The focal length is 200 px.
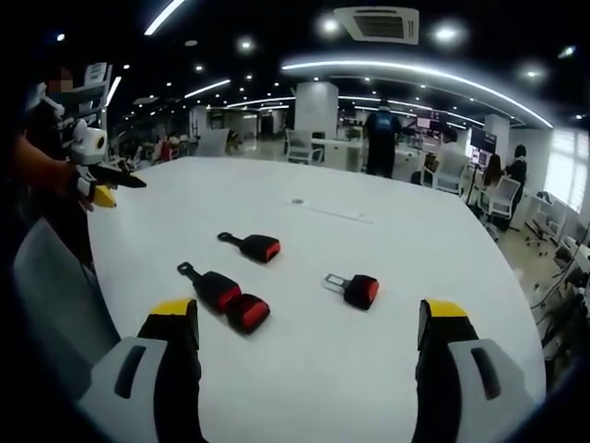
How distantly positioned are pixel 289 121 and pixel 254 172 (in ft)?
17.073

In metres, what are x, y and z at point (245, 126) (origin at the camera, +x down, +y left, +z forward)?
(-2.978, 1.827, 5.808)

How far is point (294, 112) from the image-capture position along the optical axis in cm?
524.7

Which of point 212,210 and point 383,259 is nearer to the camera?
point 383,259

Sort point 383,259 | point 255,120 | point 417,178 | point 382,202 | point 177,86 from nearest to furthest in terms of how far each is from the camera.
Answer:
point 383,259 → point 382,202 → point 417,178 → point 177,86 → point 255,120

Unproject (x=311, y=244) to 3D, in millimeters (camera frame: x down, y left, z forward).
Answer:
(60, -23, 426)

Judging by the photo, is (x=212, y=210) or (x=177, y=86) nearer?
(x=212, y=210)

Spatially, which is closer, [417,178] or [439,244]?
[439,244]

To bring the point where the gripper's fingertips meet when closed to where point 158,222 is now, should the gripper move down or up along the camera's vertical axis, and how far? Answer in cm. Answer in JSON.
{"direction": "up", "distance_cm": 4.3}

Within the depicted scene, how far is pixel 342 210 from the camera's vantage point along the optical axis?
598mm

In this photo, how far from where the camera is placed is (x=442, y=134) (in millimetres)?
2496

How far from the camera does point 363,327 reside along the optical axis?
0.234 metres

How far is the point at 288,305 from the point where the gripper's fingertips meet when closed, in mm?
164

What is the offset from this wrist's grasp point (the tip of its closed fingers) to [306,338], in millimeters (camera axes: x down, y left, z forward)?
(98, -3, 96)

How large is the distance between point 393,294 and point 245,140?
633.1 cm

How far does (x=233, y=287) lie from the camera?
263 millimetres

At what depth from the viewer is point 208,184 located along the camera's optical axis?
0.840 meters

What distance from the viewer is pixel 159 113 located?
436.4 cm

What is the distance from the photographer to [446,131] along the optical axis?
242.2cm

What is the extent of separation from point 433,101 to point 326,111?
3.478 metres

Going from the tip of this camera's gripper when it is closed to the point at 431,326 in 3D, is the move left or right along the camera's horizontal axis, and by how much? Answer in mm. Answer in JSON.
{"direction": "right", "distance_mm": 40}

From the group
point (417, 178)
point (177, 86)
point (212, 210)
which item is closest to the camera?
point (212, 210)

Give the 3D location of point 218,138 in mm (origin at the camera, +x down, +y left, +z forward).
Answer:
(-726, 764, 1605)

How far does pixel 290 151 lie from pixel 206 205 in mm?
2870

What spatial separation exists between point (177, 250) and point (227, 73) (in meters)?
5.802

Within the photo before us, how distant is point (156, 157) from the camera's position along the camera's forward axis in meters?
3.994

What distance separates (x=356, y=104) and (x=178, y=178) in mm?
5874
